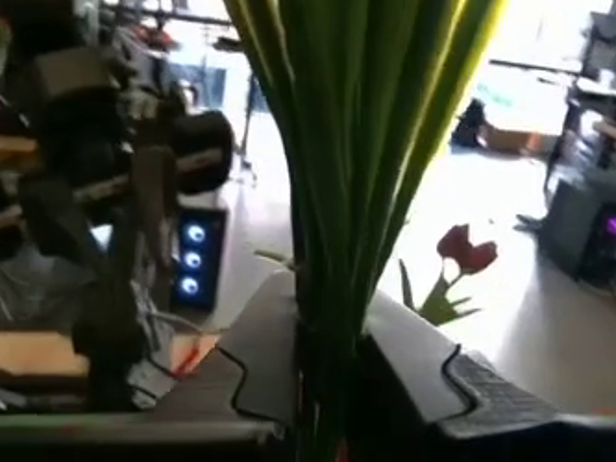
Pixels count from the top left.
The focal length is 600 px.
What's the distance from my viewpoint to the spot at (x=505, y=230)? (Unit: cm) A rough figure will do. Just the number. 409
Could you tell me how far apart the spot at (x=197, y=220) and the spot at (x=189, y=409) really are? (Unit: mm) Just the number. 2316
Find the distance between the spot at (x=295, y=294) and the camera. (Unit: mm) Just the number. 92
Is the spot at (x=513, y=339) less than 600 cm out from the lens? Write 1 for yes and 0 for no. 1
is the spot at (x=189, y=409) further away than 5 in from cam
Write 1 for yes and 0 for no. 0
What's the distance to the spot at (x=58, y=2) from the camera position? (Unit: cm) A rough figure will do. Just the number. 36
